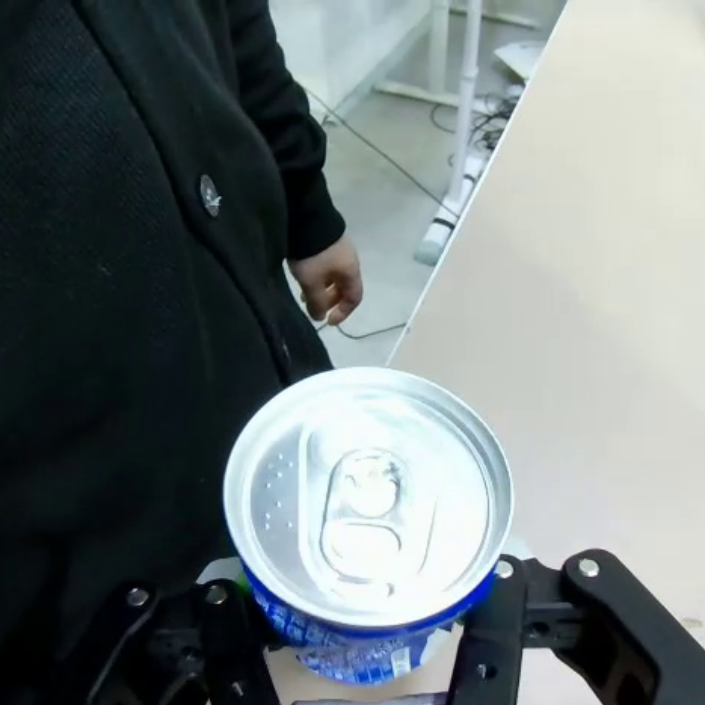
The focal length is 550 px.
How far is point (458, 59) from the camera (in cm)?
207.3
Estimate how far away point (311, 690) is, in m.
0.18
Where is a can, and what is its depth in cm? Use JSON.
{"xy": [367, 497], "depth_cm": 9.8}
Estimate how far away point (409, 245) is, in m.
1.48
